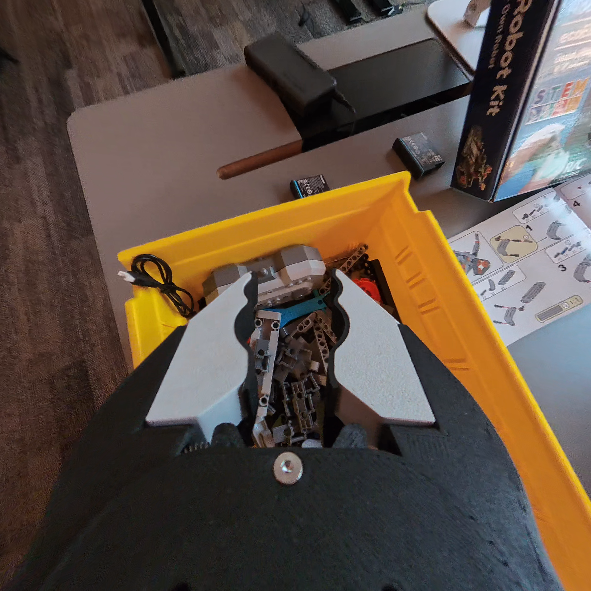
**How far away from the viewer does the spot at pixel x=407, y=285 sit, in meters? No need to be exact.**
0.21

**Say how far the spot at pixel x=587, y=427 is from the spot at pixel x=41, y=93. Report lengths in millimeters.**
2184

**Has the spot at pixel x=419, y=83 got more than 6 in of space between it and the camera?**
yes

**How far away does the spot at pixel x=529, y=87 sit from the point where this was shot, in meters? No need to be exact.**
0.20

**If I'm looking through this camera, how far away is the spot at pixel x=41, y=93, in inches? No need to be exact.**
49

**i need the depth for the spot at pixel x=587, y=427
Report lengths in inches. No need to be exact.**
9

